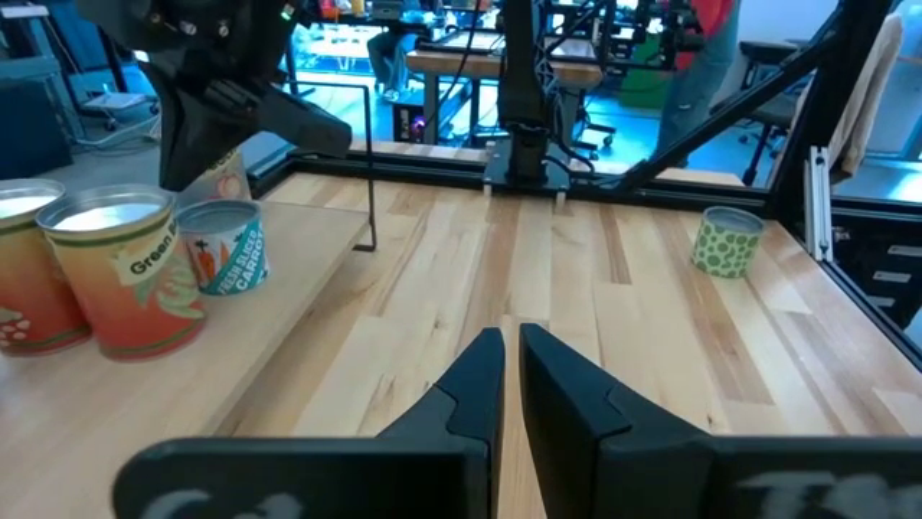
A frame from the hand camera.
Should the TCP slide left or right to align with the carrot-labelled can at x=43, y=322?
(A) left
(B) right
A
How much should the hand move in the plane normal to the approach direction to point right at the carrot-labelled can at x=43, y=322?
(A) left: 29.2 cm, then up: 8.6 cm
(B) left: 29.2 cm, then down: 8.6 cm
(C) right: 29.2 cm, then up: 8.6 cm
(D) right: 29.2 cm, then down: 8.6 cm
B
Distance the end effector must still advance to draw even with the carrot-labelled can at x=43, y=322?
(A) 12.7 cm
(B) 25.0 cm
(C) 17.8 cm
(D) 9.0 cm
C
